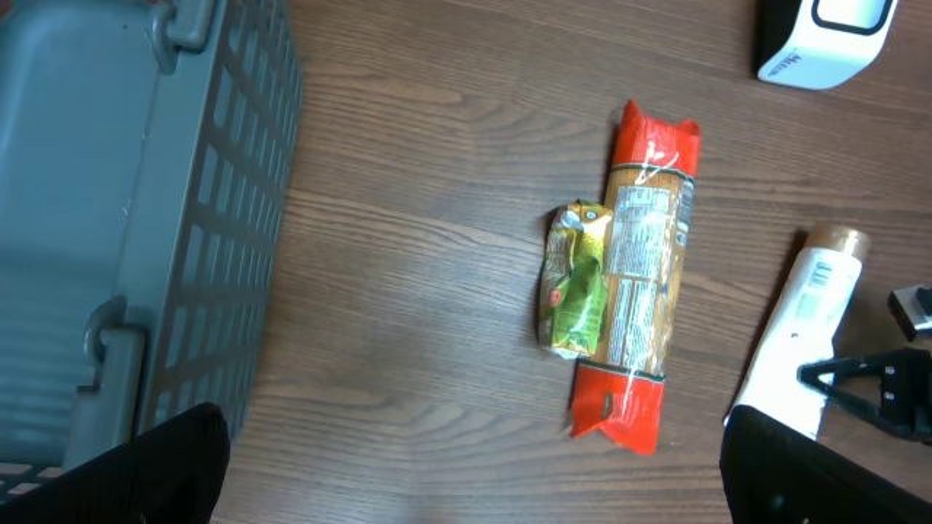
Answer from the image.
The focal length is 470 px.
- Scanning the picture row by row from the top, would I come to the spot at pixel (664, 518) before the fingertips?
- No
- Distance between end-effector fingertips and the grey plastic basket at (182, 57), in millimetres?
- Approximately 184 mm
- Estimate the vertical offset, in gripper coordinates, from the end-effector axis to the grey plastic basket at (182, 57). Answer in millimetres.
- 64 mm up
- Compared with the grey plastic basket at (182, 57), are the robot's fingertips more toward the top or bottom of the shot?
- Bottom
